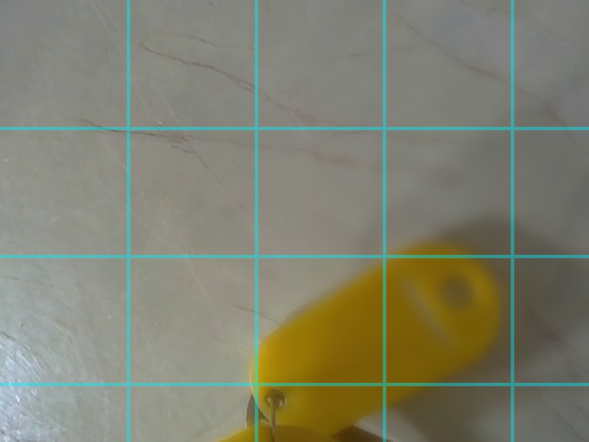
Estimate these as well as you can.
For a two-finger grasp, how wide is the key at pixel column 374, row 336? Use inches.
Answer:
The span of the key at pixel column 374, row 336 from edge to edge is 0.9 inches.
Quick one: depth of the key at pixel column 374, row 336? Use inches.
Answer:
In this image, the depth of the key at pixel column 374, row 336 is roughly 3.7 inches.
